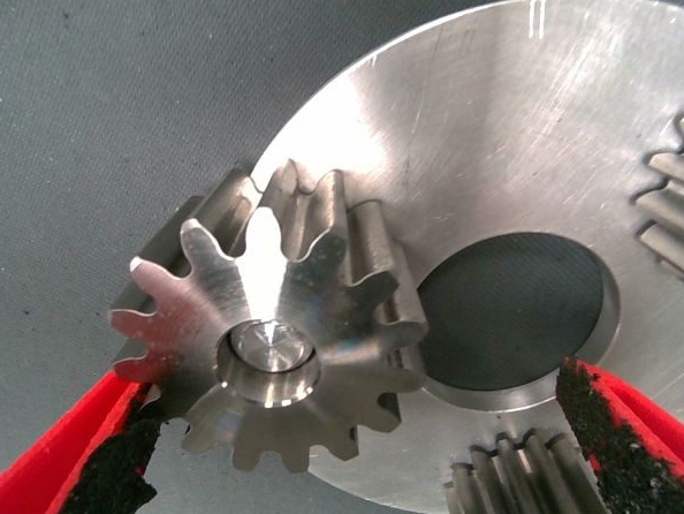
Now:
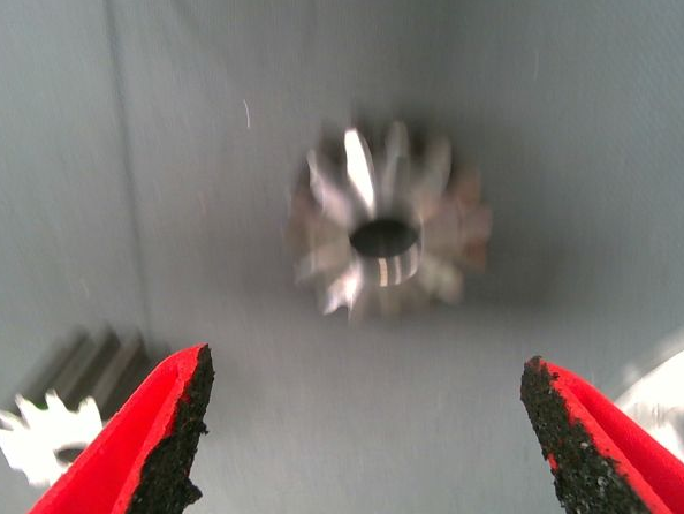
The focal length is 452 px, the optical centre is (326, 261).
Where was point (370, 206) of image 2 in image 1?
moved
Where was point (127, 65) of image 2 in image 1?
out of view
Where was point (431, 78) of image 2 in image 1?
out of view
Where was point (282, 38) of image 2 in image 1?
out of view
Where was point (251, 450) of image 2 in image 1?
out of view
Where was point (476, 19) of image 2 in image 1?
out of view
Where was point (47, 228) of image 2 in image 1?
out of view
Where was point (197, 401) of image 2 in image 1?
on the gripper
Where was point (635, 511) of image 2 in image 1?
on the gripper
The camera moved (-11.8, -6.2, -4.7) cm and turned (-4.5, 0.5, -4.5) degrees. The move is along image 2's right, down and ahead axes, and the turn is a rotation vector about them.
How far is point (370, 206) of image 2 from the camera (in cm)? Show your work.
Same point in image 1: it moved, so can't triangulate
Depth by eye ~ 9.4 cm
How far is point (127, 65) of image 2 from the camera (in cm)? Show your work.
Same point in image 1: out of view, so can't triangulate
Depth by eye ~ 10.3 cm
